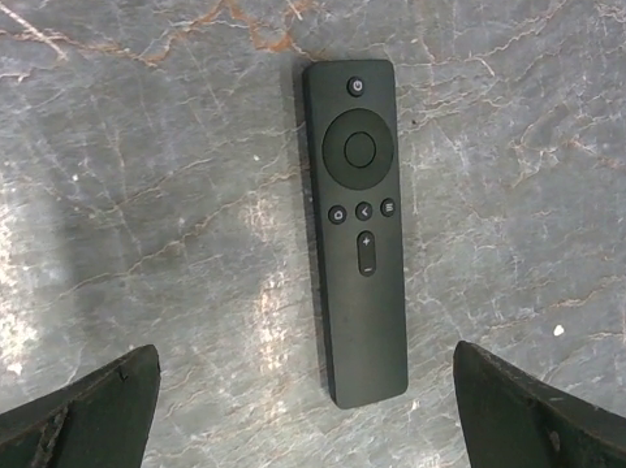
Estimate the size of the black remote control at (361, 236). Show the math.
Physical size ≈ 14.8 cm
Endpoints: (347, 61), (375, 400)
Apparent size = sqrt((375 - 347)^2 + (400 - 61)^2) = 340 px
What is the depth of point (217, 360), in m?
0.221
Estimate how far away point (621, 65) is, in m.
0.262
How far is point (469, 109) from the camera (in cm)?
23.6
